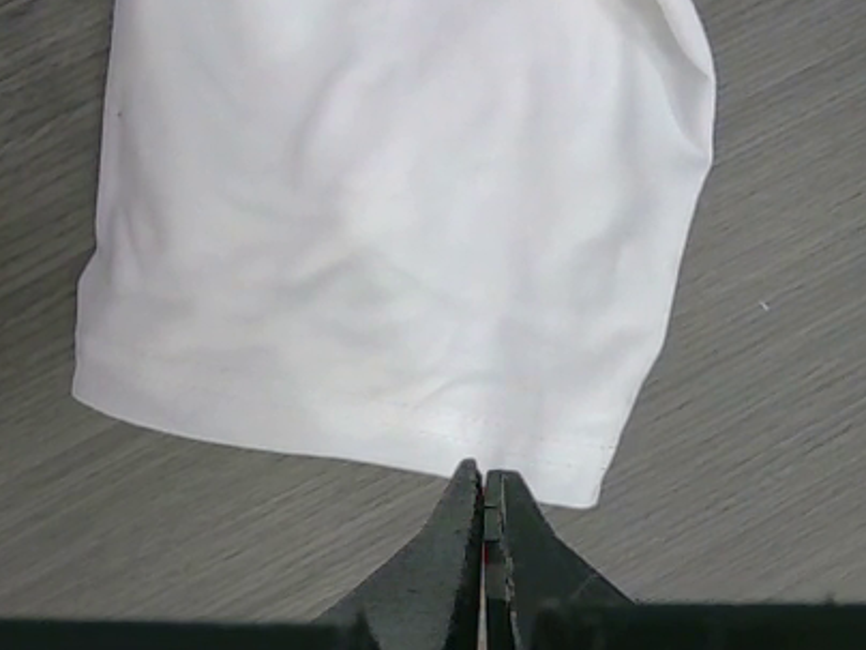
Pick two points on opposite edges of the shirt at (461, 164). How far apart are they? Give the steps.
Real size ≈ 15.6 cm
Endpoints: (102, 120), (700, 194)
Size in the image = √((700 − 102)² + (194 − 120)²) = 603 px
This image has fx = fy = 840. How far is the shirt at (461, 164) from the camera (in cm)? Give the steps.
Distance = focal length × real size / size in the image = 840 × 15.6 / 603 = 21.7 cm
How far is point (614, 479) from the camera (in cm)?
27.2
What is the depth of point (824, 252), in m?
0.265
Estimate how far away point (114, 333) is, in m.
0.209
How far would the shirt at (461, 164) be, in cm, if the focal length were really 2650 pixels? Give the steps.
Distance = focal length × real size / size in the image = 2650 × 15.6 / 603 = 68.6 cm
